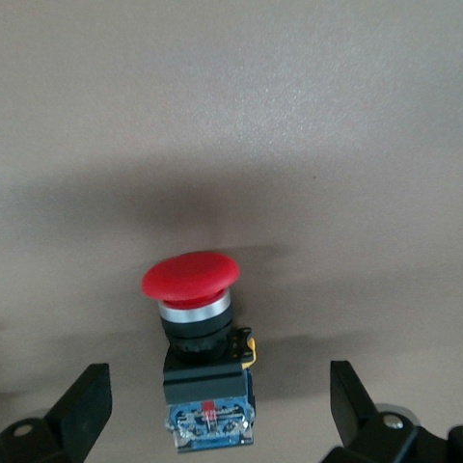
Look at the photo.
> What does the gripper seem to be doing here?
Reaching to pick up the push button
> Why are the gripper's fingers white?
They aren't white; they're black.
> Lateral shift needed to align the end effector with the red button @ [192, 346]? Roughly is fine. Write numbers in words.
Eleven millimetres to the left
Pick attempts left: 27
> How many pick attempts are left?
27 attempts
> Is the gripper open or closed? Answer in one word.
Open
